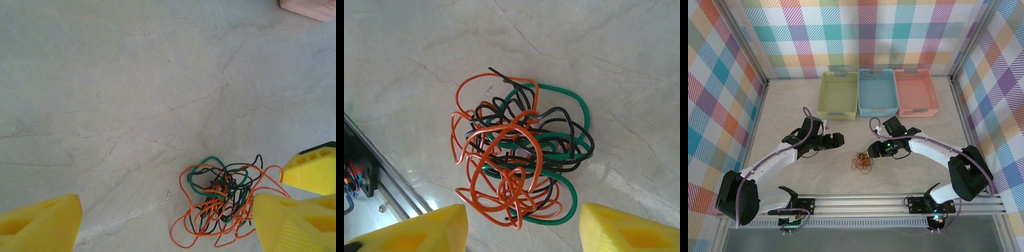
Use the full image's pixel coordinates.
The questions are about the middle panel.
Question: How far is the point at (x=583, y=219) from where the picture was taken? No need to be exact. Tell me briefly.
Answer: About 86 millimetres from the camera.

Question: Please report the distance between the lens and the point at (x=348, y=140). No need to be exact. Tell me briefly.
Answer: Around 378 millimetres.

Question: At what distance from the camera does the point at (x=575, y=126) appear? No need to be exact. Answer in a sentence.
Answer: The point at (x=575, y=126) sits about 148 millimetres away.

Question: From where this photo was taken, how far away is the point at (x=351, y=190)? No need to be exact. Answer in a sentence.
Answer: The depth is 403 millimetres.

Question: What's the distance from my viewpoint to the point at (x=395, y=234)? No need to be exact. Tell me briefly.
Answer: Around 72 millimetres.

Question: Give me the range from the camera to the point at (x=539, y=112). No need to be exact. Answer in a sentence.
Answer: The point at (x=539, y=112) sits about 163 millimetres away.

